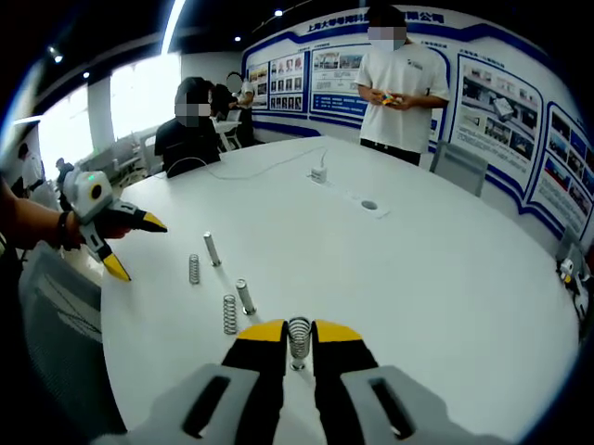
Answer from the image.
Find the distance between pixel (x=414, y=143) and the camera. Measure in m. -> 0.828 m.
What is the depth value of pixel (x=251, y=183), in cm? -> 52.7 cm.
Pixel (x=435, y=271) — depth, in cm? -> 28.1 cm.
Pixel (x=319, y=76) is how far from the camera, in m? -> 2.149 m.
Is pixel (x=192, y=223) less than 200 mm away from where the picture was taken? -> No.
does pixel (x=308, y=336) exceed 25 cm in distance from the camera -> No.
